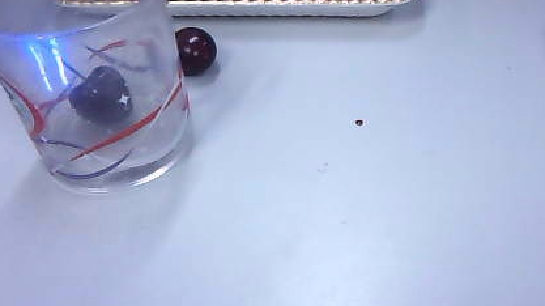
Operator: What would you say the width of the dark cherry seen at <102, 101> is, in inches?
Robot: 0.9 inches wide.
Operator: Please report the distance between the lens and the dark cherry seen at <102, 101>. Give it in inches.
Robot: Roughly 9.8 inches.
